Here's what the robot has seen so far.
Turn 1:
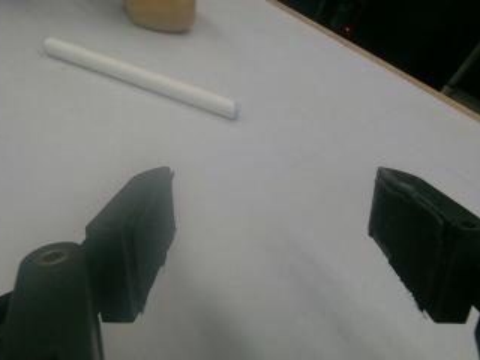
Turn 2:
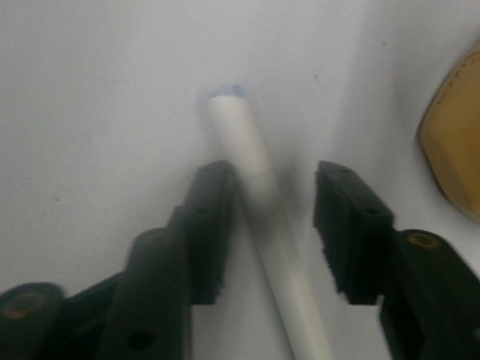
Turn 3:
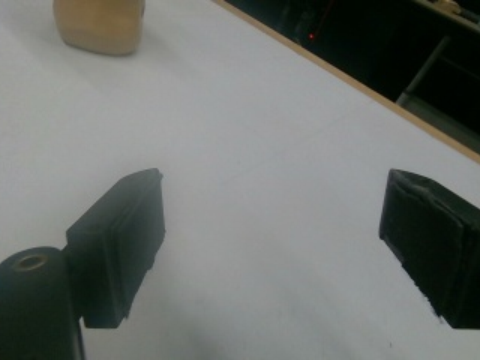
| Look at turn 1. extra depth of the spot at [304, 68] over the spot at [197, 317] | 21.3 cm |
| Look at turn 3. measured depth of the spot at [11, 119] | 18.7 cm |
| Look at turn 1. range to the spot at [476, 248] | 6.7 cm |
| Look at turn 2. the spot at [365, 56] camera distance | 11.3 cm |
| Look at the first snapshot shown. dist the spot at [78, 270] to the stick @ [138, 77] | 19.6 cm |
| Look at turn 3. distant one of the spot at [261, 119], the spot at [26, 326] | the spot at [261, 119] |
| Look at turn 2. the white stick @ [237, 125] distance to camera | 10.0 cm |
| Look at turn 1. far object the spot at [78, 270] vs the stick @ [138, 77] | the stick @ [138, 77] |
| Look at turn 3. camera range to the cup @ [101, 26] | 25.5 cm |
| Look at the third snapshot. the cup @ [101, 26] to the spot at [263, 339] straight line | 25.1 cm |
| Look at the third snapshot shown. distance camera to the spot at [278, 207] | 20.2 cm |
